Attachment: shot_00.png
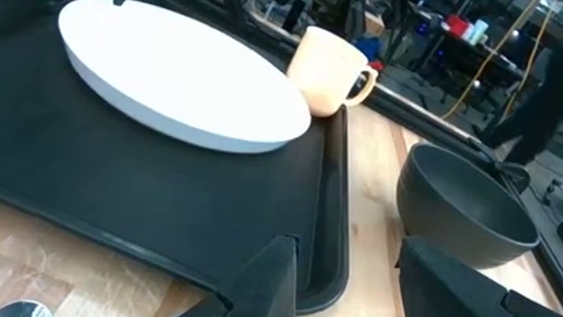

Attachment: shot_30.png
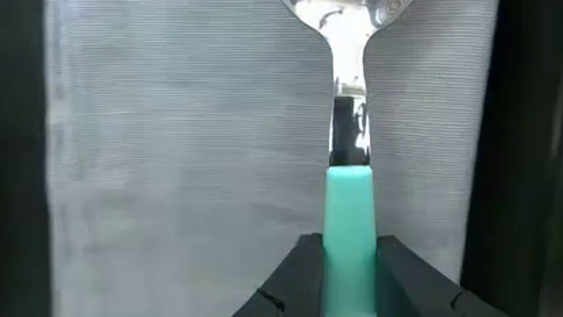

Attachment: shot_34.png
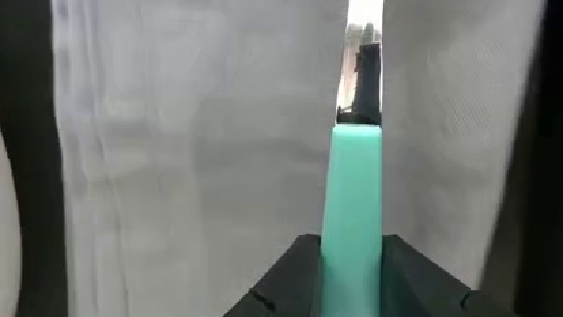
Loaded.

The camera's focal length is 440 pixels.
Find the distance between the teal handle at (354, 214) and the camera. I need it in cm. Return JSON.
{"value_cm": 9.5}

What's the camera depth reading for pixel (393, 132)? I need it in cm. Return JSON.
{"value_cm": 10.8}

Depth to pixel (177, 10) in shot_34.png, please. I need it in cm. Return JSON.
{"value_cm": 11.4}

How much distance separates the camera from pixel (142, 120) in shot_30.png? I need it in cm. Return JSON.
{"value_cm": 13.1}

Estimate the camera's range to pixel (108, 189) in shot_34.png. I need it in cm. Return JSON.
{"value_cm": 13.2}

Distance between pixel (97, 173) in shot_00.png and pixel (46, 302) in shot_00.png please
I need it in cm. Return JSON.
{"value_cm": 11.3}

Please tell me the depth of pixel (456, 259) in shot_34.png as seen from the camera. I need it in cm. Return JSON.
{"value_cm": 11.3}

